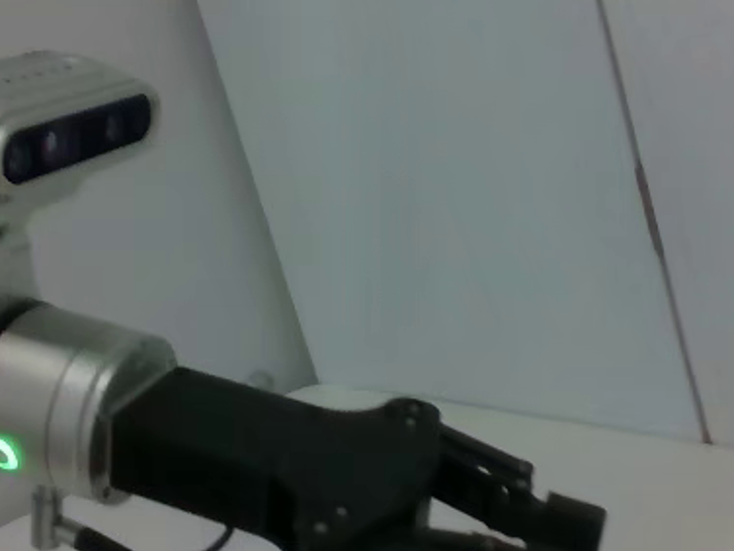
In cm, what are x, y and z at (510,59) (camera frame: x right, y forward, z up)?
(8.0, 67.0, 12.1)

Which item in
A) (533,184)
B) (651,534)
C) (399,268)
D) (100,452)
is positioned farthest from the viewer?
(399,268)

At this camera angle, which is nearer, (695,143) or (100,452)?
(100,452)

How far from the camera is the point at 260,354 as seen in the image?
0.987 m

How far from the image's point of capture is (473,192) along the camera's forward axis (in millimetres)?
733

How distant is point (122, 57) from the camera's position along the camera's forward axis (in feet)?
2.974

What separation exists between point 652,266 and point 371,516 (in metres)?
0.345

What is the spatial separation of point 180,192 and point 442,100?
0.952ft

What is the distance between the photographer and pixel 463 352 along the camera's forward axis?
0.799m

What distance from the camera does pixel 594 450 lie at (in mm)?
678

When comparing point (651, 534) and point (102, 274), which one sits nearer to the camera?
point (651, 534)

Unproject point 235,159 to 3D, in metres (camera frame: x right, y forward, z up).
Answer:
(-0.108, 0.967, 0.095)

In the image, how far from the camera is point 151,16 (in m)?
0.919

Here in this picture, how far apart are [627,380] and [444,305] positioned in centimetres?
16.0

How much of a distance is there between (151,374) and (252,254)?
60.7 cm

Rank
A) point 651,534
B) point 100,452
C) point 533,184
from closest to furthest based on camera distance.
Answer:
1. point 100,452
2. point 651,534
3. point 533,184

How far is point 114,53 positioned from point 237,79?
95 millimetres

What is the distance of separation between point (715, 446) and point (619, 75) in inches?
8.02

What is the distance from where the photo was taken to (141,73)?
0.916m

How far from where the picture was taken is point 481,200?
0.729m

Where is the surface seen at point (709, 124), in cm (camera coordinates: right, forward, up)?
(16.3, 57.1, 7.2)

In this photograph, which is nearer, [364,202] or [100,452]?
[100,452]

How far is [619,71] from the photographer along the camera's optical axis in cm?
60.8
